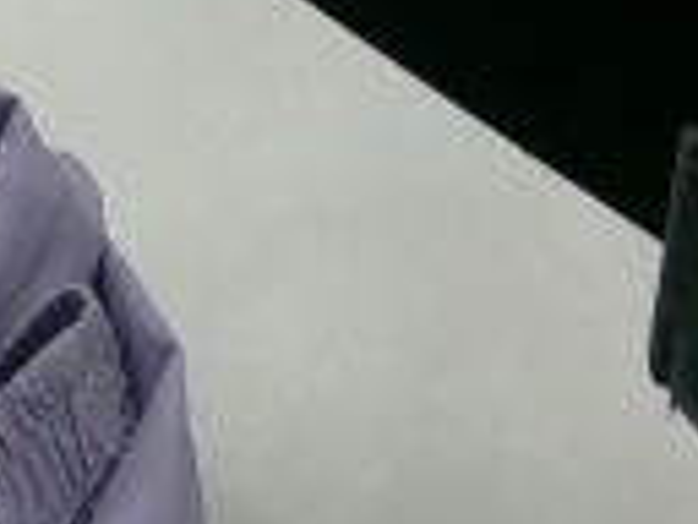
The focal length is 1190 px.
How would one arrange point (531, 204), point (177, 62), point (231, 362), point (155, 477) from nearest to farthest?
point (155, 477) → point (231, 362) → point (177, 62) → point (531, 204)

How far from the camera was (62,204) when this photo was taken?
23.4 cm

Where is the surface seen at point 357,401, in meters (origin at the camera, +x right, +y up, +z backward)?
(0.001, -0.040, -0.364)

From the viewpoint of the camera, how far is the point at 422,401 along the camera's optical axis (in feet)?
1.237

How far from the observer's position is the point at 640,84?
1.074 metres

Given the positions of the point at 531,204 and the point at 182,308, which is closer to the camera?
the point at 182,308

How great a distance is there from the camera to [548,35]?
1.073 meters

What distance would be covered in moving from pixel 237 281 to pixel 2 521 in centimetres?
18.7

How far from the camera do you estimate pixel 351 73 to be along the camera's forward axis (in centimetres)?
49.0

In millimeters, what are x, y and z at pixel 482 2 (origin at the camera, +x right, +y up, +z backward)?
(116, 232, -1075)

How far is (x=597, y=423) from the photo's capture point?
0.411 m

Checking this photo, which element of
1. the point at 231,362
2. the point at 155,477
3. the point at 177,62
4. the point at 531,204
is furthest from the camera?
the point at 531,204

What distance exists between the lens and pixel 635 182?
1.119 m

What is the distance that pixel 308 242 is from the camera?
40.4cm

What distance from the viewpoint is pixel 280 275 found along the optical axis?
385 millimetres

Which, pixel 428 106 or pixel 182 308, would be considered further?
pixel 428 106

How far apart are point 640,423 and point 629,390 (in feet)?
0.045

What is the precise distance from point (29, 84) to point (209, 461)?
0.147 meters

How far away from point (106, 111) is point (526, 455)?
17.2cm

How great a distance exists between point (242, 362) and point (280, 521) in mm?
51

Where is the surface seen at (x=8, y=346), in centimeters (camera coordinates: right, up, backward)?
(-6.0, -1.5, -20.6)

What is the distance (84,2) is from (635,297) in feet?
0.766
